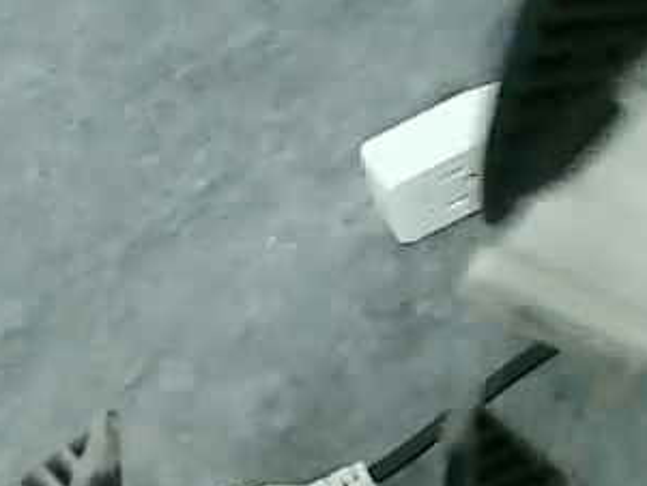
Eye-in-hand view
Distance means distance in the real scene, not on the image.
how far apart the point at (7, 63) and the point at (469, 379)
26.7 cm.
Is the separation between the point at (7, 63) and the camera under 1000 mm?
Yes.
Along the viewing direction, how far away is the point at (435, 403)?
25.8 cm.
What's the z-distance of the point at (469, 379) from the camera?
25.9 cm.
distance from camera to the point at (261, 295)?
29.8 cm.
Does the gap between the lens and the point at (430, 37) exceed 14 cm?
Yes.
